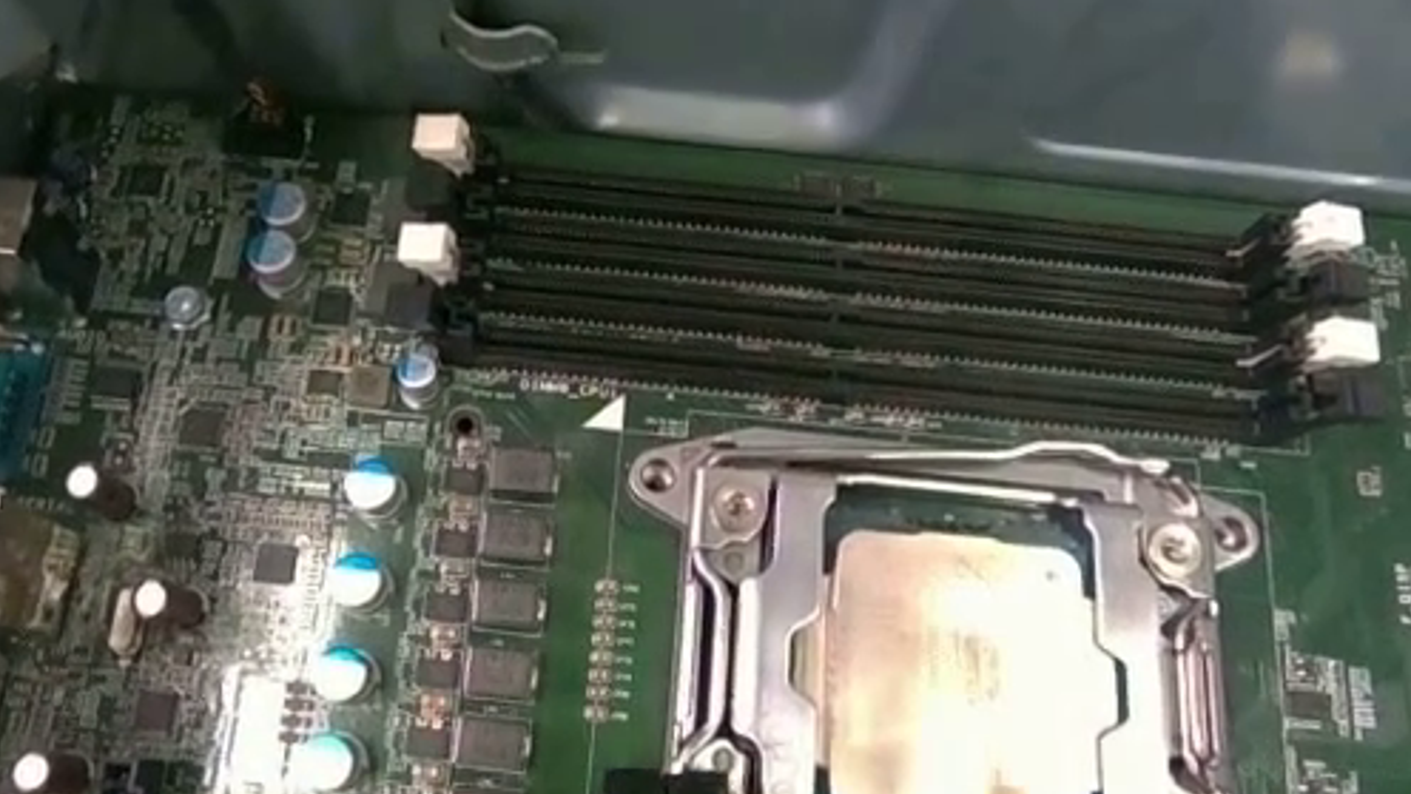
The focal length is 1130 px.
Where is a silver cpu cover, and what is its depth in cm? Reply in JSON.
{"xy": [948, 675], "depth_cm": 16.7}
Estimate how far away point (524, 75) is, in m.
0.195
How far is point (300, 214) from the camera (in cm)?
18.9
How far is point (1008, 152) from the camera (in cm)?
20.0
